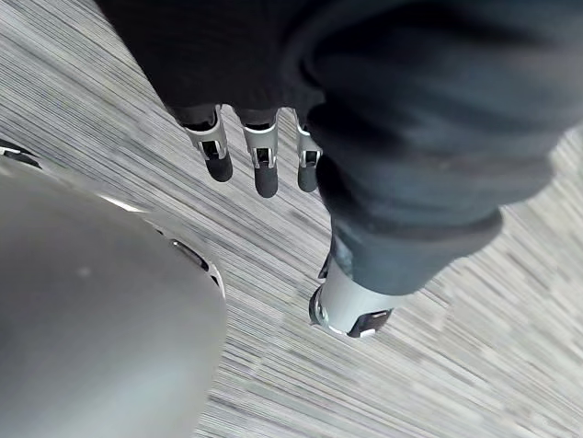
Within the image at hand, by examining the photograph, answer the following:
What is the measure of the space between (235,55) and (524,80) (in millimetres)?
55

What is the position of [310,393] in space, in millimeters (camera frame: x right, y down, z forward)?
(41, 375, 586)

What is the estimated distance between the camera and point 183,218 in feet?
1.731

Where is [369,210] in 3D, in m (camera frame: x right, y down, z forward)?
(0.018, -0.002, 0.065)

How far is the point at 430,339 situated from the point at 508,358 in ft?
1.118

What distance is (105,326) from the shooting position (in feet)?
0.479

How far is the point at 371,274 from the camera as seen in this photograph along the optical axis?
8.4cm

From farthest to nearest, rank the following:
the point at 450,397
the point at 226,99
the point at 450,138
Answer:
the point at 450,397 → the point at 226,99 → the point at 450,138

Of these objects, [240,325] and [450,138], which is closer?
[450,138]

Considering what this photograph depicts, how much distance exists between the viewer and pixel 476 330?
794 millimetres

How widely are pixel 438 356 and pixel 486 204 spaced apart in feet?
2.774

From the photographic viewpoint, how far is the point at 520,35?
3.8cm

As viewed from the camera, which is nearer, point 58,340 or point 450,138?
point 450,138

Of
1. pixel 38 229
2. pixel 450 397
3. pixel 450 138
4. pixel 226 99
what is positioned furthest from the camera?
pixel 450 397

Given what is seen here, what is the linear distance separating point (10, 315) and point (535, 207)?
4.290ft

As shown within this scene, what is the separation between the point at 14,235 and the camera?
0.437 ft

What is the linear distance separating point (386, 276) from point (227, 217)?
1.637ft

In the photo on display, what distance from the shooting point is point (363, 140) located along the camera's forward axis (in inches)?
2.28

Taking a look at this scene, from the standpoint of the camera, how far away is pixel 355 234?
0.072m

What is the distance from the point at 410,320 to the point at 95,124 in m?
0.801

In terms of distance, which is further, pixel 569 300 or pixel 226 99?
pixel 569 300

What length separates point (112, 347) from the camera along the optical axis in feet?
0.477

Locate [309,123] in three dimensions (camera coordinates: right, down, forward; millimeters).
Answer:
(5, -23, 69)
